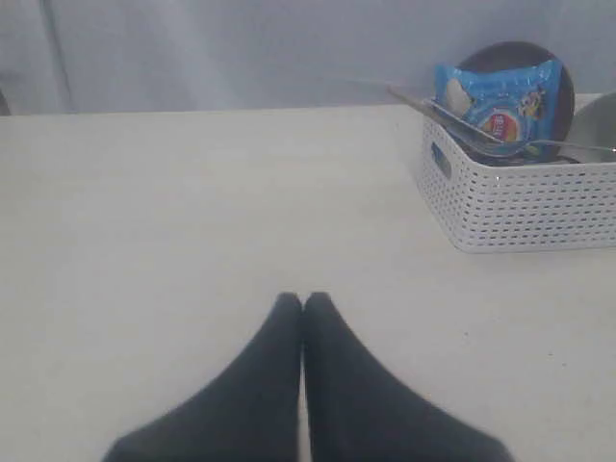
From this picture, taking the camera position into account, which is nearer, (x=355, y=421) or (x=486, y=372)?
(x=355, y=421)

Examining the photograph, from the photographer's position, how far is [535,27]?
645 mm

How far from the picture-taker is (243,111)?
2.224ft

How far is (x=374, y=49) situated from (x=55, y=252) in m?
0.468

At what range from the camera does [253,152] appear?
56.7 cm

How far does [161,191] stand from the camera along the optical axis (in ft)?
1.620

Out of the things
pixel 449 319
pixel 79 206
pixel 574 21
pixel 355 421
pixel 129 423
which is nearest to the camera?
pixel 355 421

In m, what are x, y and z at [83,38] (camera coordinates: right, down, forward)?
(-0.290, -0.222, 0.622)

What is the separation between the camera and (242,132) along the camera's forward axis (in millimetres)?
612

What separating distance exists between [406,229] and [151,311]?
0.768 ft

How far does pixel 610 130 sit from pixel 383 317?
0.941 ft

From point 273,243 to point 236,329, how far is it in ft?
0.328

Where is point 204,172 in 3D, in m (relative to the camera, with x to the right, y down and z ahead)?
(-0.113, -0.041, 0.525)

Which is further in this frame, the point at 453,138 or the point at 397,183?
the point at 397,183

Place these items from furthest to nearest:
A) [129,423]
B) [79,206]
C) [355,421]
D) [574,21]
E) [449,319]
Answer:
[574,21]
[79,206]
[449,319]
[129,423]
[355,421]

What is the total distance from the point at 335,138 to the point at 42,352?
39.6 centimetres

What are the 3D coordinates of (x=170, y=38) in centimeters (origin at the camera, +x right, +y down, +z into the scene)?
(-17.9, -22.7, 63.2)

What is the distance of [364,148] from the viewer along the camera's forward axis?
1.894ft

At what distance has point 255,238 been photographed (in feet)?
1.417

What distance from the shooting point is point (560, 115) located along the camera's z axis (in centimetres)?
45.7

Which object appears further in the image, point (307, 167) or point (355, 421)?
point (307, 167)

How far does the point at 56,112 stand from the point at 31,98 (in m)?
0.034

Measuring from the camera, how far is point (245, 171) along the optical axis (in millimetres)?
529
